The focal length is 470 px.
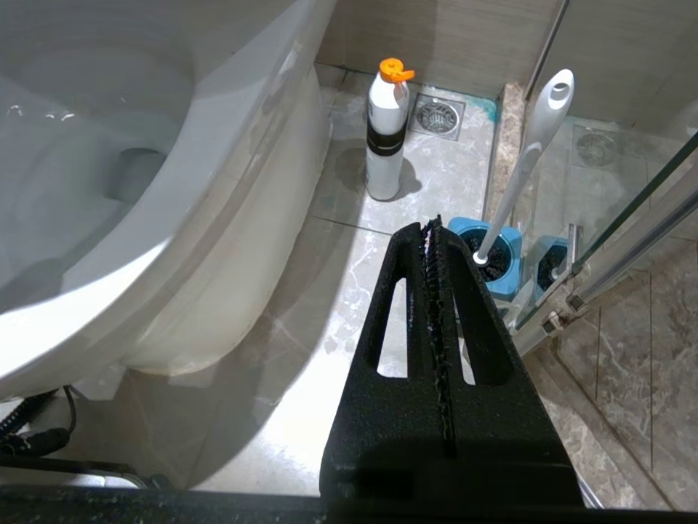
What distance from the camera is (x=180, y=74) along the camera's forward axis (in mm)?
518

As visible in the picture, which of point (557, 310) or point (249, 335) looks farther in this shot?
point (249, 335)

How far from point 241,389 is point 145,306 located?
0.346 m

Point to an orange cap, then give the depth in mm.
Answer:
[391, 70], 593 mm

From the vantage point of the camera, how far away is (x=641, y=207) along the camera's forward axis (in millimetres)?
310

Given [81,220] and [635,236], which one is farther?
[81,220]

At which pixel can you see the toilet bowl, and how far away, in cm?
(129,239), 34.3 cm

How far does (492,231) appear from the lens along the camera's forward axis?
531 millimetres

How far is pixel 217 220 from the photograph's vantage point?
407 mm

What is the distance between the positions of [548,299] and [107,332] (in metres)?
0.385

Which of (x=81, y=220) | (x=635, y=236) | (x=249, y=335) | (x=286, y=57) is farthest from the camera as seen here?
(x=249, y=335)

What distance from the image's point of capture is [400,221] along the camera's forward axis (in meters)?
0.792

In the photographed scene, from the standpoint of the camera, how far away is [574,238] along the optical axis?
1.350 feet

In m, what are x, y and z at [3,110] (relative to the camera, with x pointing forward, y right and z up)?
(0.512, -0.363, 0.159)

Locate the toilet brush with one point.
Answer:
(529, 161)

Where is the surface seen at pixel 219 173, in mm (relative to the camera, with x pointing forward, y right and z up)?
(372, -102, 69)

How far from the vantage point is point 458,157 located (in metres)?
0.853

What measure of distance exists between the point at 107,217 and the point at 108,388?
0.276m

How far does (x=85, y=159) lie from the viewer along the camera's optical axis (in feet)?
1.863

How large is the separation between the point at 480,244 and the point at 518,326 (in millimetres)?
119
